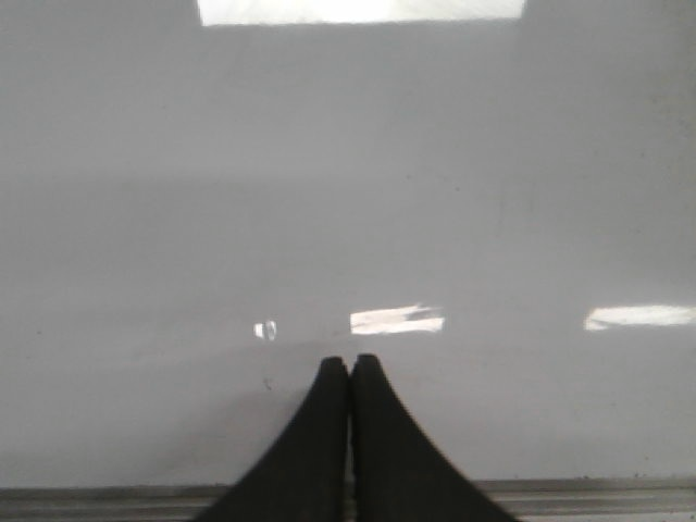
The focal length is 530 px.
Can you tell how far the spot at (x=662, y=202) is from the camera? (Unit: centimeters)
15.6 centimeters
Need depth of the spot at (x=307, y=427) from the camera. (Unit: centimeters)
8.4 centimeters
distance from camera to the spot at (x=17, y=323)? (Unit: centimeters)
14.4 centimeters
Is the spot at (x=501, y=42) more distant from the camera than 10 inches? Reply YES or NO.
NO
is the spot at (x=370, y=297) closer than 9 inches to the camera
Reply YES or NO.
YES
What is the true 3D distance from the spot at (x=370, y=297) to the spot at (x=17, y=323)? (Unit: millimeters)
95 millimeters
